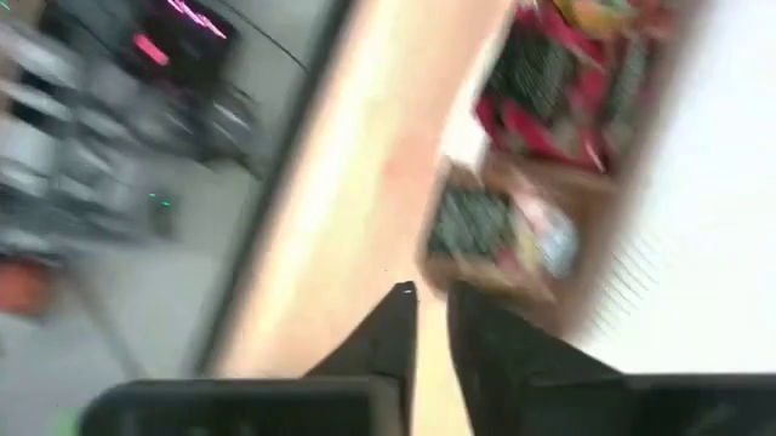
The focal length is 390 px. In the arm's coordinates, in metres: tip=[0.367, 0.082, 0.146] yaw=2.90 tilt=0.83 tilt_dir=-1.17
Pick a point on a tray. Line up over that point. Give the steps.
Tray: at (582, 285)
Going straight down, the gripper lands at: (552, 314)
Offset right in the image ≈ 0.020 m
Offset up in the image ≈ 0.015 m
Image right, in the arm's axes = (cos(yaw), sin(yaw)) = (cos(2.90), sin(2.90)) = (-0.971, 0.239)
Image up, in the arm's axes = (-sin(yaw), cos(yaw)) = (-0.239, -0.971)
Move = offset right × image right + offset up × image up = 0.020 × (-0.971, 0.239) + 0.015 × (-0.239, -0.971) = (-0.023, -0.010) m
Target = tip + move = (0.367, 0.082) + (-0.023, -0.010) = (0.344, 0.072) m
Distance to move = √((-0.023)² + (-0.010)²) = 0.025 m
Lined up before the move (within 0.02 m)? 0.025 ≥ 0.02, so no
